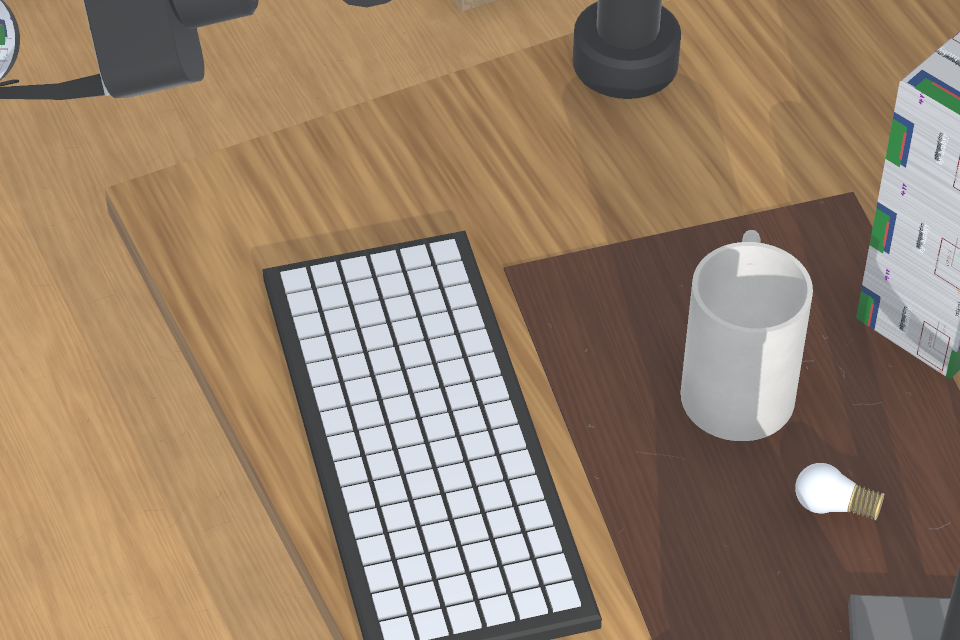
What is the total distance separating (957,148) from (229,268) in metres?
0.46

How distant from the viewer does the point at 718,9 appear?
1745 millimetres

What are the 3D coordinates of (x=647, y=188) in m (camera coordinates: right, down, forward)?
(0.108, -0.085, 1.635)

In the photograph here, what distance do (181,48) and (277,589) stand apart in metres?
0.91

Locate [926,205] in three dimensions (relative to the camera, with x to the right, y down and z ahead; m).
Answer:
(0.256, -0.066, 1.452)

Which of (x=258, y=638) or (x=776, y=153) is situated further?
(x=258, y=638)

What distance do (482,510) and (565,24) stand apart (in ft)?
4.51

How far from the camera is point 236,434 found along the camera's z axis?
1.50 m

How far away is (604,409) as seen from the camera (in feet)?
4.97

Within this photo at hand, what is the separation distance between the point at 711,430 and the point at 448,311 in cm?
17.8

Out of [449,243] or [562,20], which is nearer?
[449,243]

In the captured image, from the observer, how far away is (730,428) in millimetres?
1491

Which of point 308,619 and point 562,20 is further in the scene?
point 562,20

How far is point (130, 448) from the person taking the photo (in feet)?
7.79

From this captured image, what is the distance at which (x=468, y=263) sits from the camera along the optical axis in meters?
1.57

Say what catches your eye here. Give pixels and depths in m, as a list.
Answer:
- mug (743, 362): 1.444 m

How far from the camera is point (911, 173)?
144.5 centimetres

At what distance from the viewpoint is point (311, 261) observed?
157.3 centimetres
